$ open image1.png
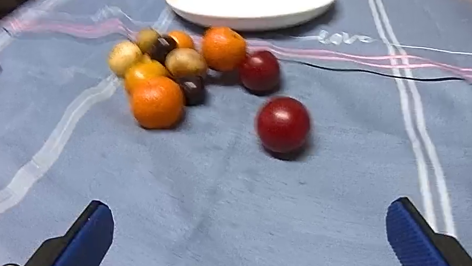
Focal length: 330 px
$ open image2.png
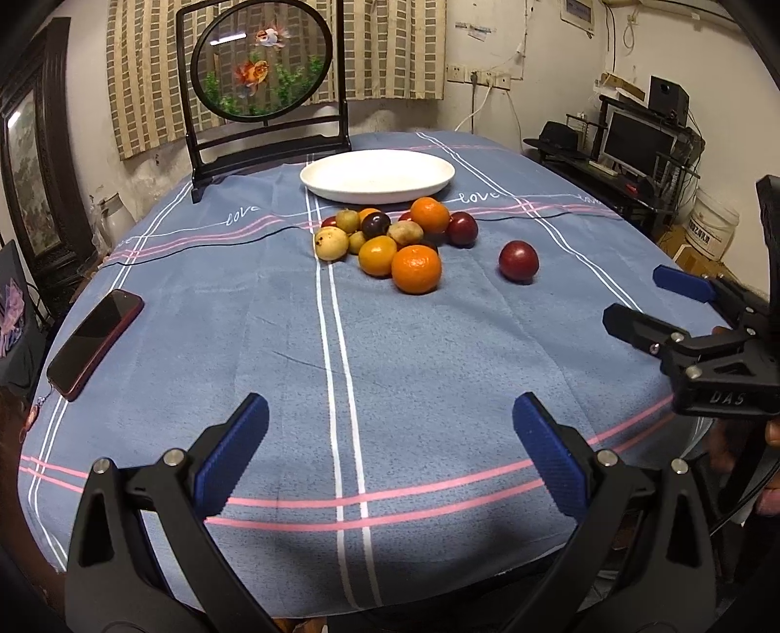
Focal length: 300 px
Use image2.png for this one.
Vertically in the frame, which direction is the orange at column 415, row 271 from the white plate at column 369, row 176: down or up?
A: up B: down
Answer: B: down
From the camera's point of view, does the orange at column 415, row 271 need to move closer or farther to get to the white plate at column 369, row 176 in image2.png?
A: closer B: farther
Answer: B: farther
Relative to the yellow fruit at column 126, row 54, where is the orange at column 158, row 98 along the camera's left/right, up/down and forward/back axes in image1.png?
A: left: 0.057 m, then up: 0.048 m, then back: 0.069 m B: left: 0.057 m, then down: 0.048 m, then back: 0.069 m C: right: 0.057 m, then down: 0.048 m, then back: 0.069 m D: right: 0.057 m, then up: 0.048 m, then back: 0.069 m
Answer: C: right: 0.057 m, then down: 0.048 m, then back: 0.069 m
